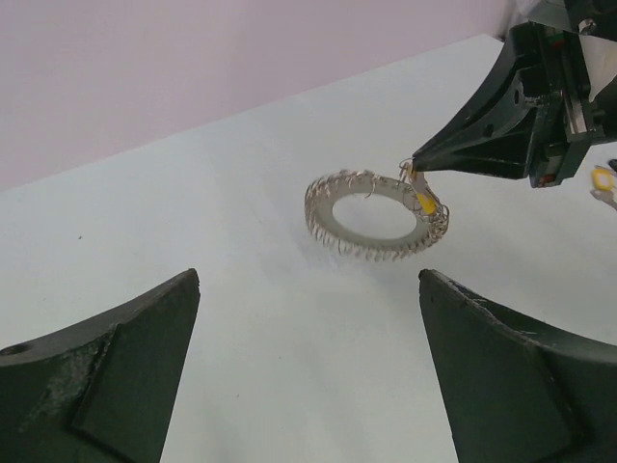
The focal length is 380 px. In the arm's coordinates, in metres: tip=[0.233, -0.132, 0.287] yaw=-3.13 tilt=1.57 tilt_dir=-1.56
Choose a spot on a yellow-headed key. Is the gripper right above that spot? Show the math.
Yellow-headed key: pixel (422, 203)
Where the gripper would land: (329, 435)
Offset right in the picture ~ 0.089 m
Offset up in the picture ~ 0.143 m
Picture right, in the arm's axes = (cos(yaw), sin(yaw)) = (cos(-3.13), sin(-3.13)) = (-1.000, -0.012)
Picture up, in the arm's axes = (-sin(yaw), cos(yaw)) = (0.012, -1.000)
Move = offset right * picture right + offset up * picture up = 0.089 * (-1.000, -0.012) + 0.143 * (0.012, -1.000) = (-0.087, -0.144) m
New position = tip + move = (0.233, -0.132) + (-0.087, -0.144) = (0.146, -0.276) m
Distance to move = sqrt((-0.087)**2 + (-0.144)**2) = 0.168 m
Lined up (within 0.02 m)? 0.168 >= 0.02, so no
